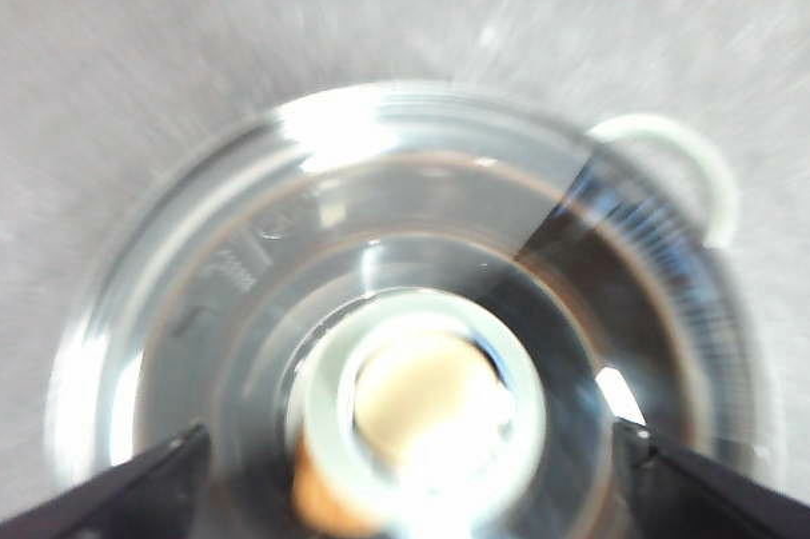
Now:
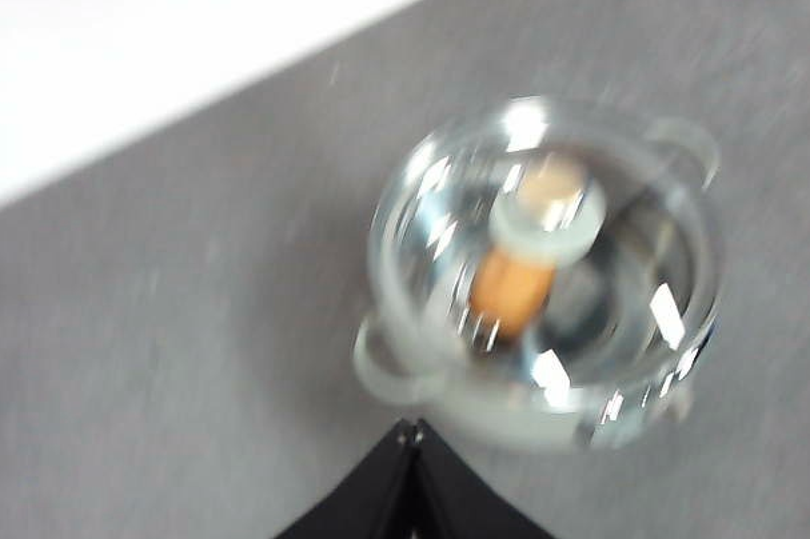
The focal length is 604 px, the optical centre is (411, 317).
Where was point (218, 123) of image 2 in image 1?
out of view
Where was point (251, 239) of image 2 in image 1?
out of view
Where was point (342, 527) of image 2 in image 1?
on the gripper
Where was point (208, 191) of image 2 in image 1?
out of view
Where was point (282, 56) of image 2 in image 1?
out of view
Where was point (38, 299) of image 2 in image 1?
out of view
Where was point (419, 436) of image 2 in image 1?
on the gripper
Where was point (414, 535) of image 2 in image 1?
on the gripper
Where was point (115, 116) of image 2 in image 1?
out of view
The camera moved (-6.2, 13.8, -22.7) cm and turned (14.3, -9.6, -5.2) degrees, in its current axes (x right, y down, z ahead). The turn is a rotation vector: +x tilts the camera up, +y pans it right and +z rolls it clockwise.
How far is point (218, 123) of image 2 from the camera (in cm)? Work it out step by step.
Match in image 1: out of view, so can't triangulate
Depth by eye: about 71.4 cm
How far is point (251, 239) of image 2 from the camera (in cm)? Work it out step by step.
Match in image 1: out of view, so can't triangulate
Depth by eye: about 63.5 cm
